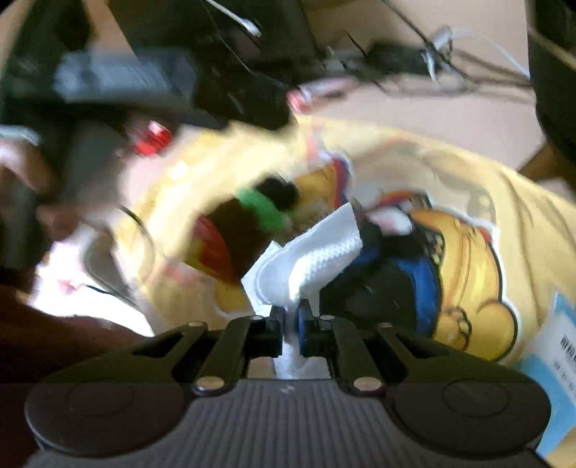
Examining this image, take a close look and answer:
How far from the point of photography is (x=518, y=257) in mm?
157

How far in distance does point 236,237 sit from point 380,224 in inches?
4.96

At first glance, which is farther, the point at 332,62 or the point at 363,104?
the point at 332,62

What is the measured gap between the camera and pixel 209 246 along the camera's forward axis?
0.217m

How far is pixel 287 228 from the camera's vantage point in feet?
0.837

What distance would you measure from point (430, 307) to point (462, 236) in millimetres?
69

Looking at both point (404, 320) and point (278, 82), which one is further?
point (278, 82)

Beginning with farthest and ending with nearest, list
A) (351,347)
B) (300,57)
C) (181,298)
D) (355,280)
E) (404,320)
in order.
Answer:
(300,57) → (181,298) → (355,280) → (404,320) → (351,347)

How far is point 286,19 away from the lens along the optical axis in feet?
0.892

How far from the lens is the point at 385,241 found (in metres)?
0.214

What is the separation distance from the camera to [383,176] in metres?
0.255

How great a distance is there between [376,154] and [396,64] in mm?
192

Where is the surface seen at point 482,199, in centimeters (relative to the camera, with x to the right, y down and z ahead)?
(17.6, -3.9, 19.5)

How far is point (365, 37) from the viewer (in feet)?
1.177

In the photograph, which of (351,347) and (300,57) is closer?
(351,347)

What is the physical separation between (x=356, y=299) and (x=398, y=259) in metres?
0.047

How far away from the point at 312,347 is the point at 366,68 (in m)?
0.425

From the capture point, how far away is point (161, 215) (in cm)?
38.6

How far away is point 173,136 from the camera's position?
54.9 centimetres

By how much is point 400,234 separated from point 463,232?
57 mm

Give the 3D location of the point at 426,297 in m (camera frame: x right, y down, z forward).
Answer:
(0.100, 0.040, 0.175)

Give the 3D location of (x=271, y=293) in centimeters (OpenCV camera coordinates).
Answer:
(-0.9, 2.7, 14.2)

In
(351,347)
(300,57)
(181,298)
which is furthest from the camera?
(300,57)
